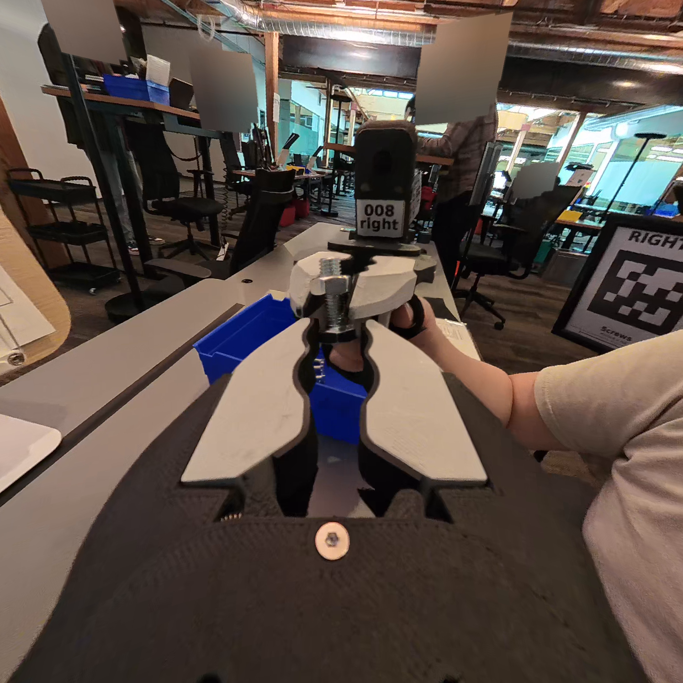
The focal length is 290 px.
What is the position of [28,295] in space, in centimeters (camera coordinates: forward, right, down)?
(29.9, -32.6, -4.8)

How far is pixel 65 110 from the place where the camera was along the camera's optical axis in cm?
213.2

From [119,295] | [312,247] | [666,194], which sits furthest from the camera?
[666,194]

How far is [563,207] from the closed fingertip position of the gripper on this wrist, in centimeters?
246.8

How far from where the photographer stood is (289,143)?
4228 millimetres

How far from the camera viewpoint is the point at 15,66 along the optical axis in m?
3.283

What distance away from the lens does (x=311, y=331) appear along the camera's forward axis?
0.383 feet

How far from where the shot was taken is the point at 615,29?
3.807 metres

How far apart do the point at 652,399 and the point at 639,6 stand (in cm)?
668.7

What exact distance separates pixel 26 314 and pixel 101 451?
17.5 centimetres

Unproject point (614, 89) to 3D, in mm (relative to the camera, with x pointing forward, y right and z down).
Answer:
(4443, 4228, -3908)

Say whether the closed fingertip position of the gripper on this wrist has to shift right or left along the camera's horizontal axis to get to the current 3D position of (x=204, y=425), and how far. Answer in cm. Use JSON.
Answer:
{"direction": "left", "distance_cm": 3.6}

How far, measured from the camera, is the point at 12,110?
3.334 m

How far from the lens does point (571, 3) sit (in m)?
3.868

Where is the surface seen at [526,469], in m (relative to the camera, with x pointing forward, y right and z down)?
(0.065, 0.042, 0.029)

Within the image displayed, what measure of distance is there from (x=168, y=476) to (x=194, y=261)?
10.226 ft

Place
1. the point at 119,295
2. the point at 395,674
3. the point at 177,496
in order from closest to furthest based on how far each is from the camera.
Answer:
the point at 395,674
the point at 177,496
the point at 119,295

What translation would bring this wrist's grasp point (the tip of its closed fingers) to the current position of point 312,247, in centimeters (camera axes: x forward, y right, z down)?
(124.4, -13.8, -44.7)

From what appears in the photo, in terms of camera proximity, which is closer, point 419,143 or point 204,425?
point 204,425

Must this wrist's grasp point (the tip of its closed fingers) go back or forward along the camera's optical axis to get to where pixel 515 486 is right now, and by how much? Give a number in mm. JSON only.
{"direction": "back", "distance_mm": 82}

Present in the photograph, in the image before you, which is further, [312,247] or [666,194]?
[666,194]

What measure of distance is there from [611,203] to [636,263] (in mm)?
5925

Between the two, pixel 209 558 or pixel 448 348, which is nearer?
pixel 209 558

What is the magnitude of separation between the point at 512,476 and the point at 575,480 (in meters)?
0.654

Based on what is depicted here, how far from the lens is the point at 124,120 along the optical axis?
84.78 inches

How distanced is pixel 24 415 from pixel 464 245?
242.1 centimetres

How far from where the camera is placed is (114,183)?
2.193m
